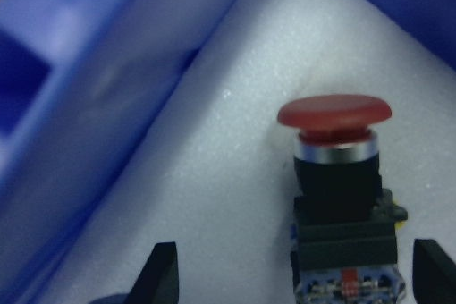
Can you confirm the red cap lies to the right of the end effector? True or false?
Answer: true
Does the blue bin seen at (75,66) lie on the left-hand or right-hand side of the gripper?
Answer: left
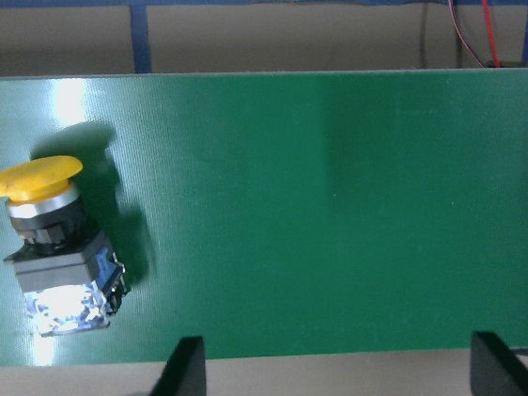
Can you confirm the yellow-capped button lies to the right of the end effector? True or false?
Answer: false
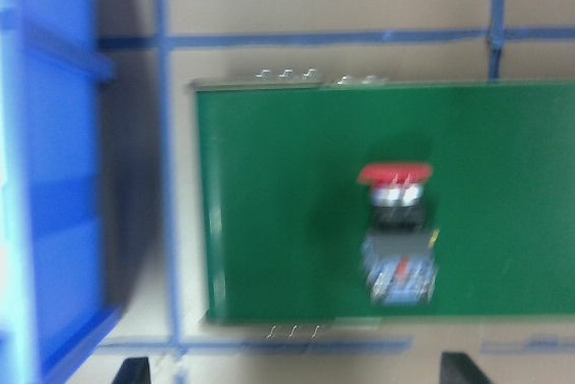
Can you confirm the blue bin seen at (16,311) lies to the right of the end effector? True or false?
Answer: false
